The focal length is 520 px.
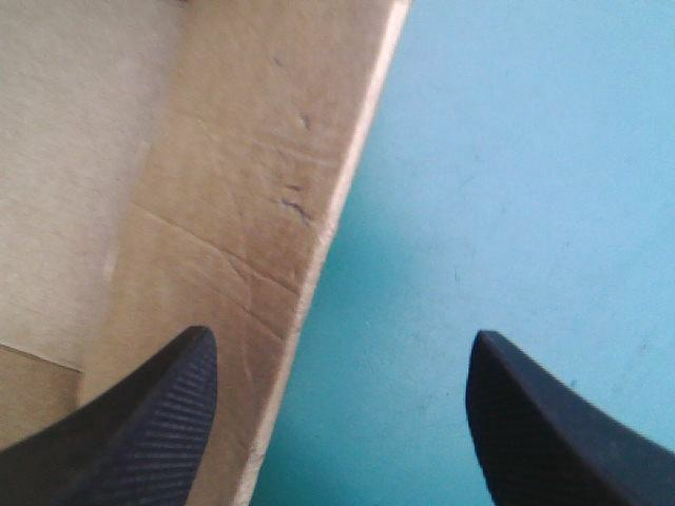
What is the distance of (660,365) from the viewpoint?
0.251 meters

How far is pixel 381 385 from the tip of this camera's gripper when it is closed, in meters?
0.139

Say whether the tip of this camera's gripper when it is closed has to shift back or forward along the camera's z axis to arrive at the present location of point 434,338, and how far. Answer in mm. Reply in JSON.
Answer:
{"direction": "forward", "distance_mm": 128}

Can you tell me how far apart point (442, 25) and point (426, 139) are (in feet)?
0.165

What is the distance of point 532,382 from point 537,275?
16.3cm

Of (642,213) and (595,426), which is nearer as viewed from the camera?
(595,426)

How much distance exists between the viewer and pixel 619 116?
0.238 m

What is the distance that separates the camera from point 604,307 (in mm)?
248

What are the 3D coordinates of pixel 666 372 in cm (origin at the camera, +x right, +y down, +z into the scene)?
(15.8, 6.9, 25.2)

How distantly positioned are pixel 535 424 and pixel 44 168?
22.9 centimetres

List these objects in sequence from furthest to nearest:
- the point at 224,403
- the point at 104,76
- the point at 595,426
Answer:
1. the point at 104,76
2. the point at 224,403
3. the point at 595,426

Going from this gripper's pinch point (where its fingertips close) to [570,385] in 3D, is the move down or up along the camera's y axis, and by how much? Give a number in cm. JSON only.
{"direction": "down", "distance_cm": 4.3}

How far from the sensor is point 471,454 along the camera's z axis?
25.5 cm

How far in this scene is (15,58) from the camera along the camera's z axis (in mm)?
229

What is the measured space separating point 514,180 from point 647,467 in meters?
0.185

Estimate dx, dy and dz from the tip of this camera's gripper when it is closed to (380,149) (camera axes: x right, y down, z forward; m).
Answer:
(0.019, -0.069, 0.118)

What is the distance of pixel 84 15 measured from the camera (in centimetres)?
22.7

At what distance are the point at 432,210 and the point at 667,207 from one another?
0.353 feet

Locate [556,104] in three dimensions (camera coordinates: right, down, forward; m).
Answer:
(0.100, -0.056, 0.238)

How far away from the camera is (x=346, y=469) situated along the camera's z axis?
0.256 meters

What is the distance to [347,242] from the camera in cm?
24.5

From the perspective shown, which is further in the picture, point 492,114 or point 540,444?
point 492,114

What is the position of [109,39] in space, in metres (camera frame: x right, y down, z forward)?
(-0.099, -0.082, 0.229)

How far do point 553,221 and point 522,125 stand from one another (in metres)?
0.047

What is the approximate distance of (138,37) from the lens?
0.229 meters

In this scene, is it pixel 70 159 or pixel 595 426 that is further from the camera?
pixel 70 159

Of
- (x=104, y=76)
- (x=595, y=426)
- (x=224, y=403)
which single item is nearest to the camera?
(x=595, y=426)
